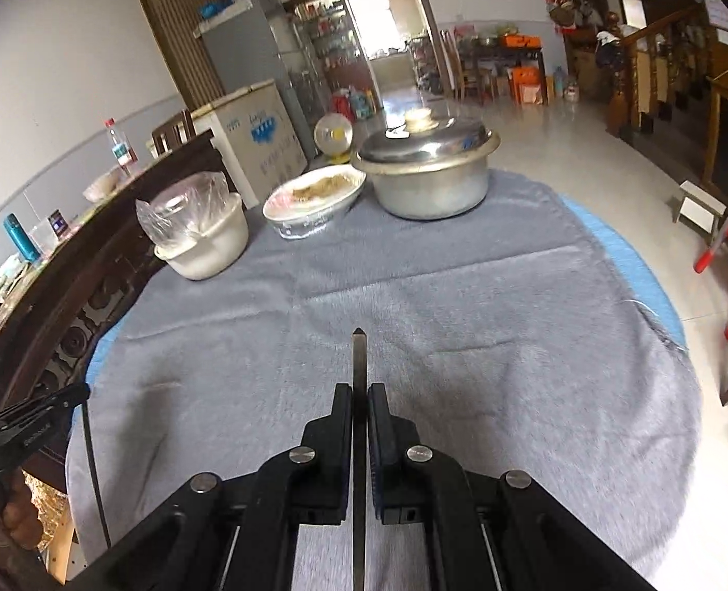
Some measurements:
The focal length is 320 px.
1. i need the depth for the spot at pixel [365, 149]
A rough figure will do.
0.43m
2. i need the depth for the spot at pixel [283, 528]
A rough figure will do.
0.05m
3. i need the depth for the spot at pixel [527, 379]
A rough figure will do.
0.24m
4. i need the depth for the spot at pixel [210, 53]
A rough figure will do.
2.03m
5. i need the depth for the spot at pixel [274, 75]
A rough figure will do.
2.22m
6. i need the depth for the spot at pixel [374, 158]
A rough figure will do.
0.40m
